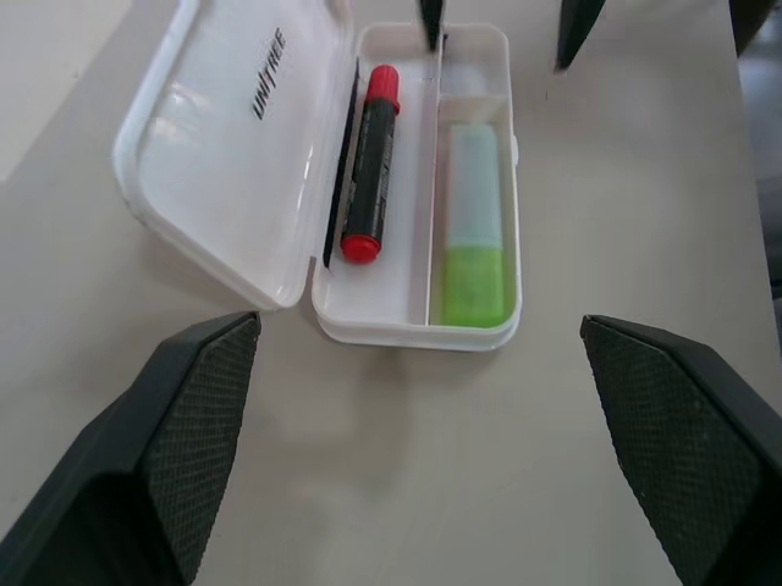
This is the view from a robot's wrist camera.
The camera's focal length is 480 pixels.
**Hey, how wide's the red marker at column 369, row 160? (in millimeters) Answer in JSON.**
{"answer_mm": 17}

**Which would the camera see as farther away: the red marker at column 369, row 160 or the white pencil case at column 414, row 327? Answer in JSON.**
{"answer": "red marker"}

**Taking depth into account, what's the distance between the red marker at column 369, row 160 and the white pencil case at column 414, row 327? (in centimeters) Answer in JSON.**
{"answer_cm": 8.9}

